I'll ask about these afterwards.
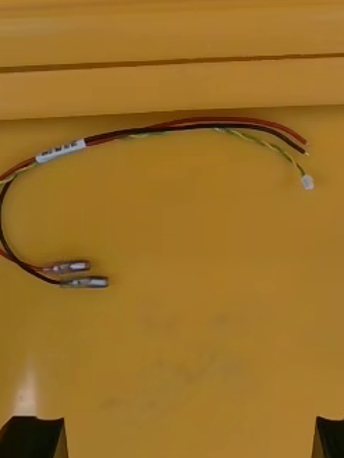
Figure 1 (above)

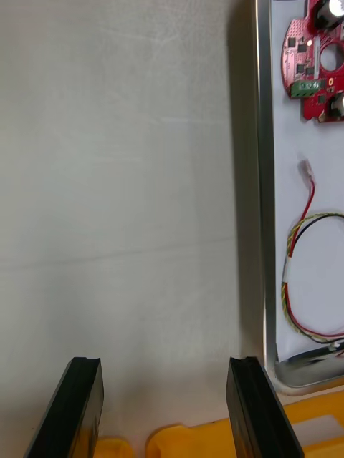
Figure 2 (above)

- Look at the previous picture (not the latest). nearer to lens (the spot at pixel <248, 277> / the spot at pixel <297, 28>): The spot at pixel <297, 28>
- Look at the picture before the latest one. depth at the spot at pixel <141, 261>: 10.5 inches
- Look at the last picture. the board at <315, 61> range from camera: 8.4 inches
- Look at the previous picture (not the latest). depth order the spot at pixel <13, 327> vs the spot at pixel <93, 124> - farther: The spot at pixel <13, 327>
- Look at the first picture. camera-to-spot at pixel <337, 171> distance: 9.7 inches
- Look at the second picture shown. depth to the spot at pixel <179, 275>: 9.3 inches
